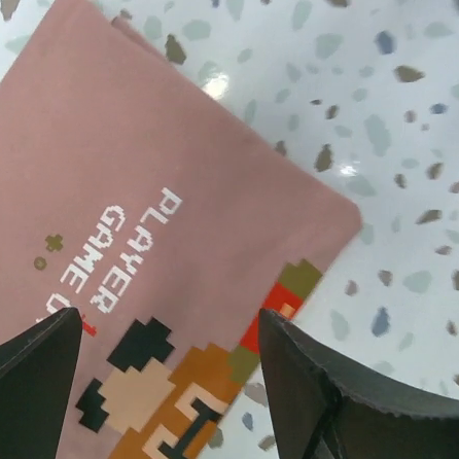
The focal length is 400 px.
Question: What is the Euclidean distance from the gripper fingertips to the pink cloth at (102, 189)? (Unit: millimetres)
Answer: 115

